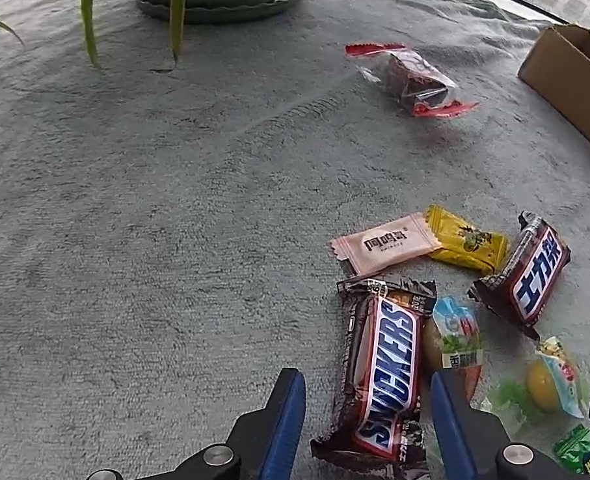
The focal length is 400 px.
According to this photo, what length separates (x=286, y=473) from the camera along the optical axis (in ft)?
0.263

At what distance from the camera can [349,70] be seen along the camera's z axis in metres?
0.253

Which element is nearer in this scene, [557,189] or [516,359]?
[516,359]

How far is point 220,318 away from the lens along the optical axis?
0.145 m

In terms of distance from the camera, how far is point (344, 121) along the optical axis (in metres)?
0.220

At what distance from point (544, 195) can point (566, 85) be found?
14.6cm

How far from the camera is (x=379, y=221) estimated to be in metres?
0.182

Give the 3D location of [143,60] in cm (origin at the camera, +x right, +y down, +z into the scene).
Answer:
(-10.3, -11.7, 23.1)

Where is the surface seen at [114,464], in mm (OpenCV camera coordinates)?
(-64, 71, 109)

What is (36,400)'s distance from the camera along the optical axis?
115 mm

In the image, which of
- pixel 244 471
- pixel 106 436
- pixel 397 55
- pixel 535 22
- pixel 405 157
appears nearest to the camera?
pixel 244 471

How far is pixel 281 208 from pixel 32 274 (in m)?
0.115

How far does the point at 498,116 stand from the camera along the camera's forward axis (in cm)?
26.0

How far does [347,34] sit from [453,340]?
257mm

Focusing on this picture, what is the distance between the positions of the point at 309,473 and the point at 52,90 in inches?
9.91

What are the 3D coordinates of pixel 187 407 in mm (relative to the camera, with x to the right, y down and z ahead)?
(-39, 55, 124)

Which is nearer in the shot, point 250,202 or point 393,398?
point 393,398

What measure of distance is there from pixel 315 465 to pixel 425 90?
0.678 ft

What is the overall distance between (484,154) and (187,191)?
17.7 centimetres

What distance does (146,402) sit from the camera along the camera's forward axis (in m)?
0.123

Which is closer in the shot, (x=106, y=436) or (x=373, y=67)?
(x=106, y=436)

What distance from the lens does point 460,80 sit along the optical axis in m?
0.280

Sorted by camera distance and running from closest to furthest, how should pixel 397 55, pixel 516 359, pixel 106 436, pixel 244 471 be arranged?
pixel 244 471 < pixel 106 436 < pixel 516 359 < pixel 397 55
